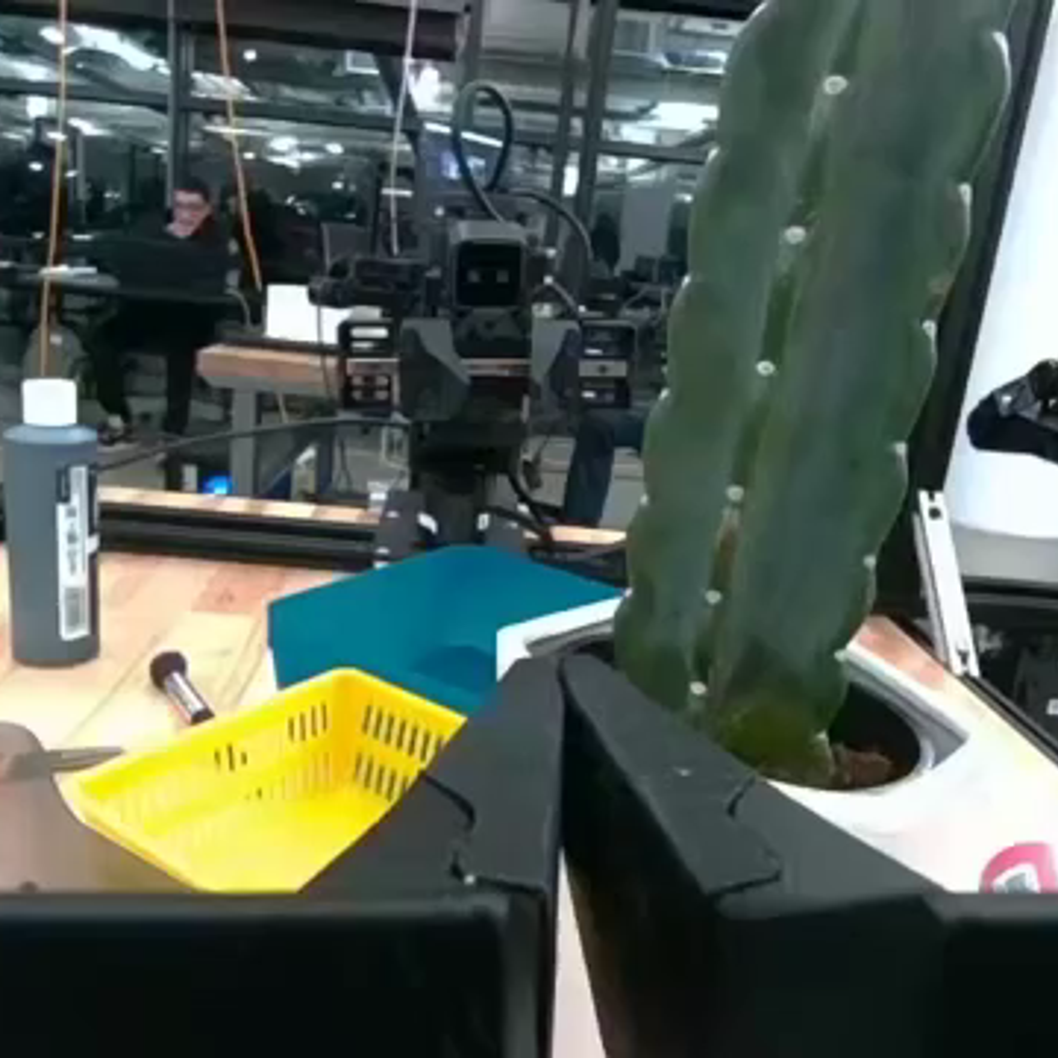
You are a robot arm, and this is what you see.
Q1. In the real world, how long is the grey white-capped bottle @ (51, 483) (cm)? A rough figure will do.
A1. ~16 centimetres

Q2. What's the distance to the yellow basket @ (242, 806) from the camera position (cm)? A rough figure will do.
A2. ~41 centimetres

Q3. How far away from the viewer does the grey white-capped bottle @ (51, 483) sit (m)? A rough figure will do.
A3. ~0.53 metres

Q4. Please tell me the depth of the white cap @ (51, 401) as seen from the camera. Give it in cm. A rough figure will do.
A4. ~53 centimetres

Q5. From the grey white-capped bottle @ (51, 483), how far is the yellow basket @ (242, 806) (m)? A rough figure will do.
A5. ~0.24 metres

